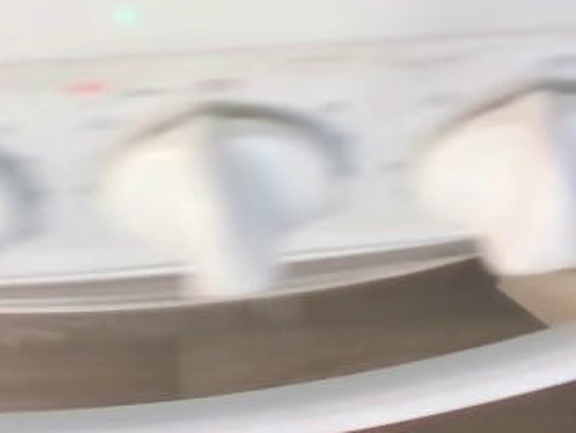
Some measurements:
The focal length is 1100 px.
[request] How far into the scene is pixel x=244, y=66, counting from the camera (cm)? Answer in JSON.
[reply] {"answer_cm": 21.7}
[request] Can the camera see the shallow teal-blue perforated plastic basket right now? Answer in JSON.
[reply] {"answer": false}
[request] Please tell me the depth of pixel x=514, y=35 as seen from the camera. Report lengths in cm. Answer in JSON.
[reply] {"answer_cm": 21.8}
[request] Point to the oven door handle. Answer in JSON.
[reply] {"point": [171, 421]}
